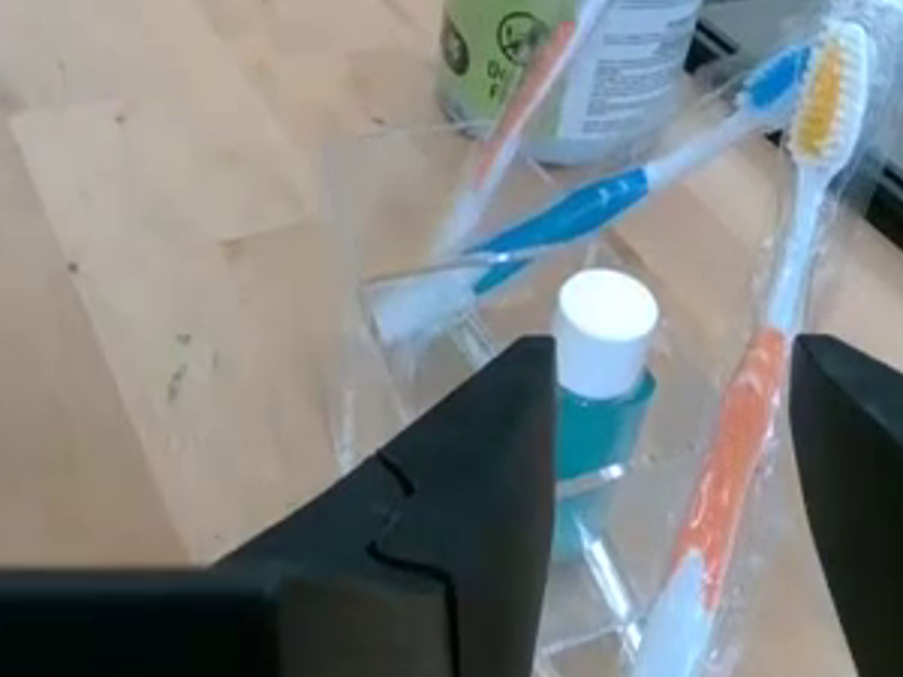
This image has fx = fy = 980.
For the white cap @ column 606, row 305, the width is 2 centimeters.
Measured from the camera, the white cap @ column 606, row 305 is 22 centimeters away.
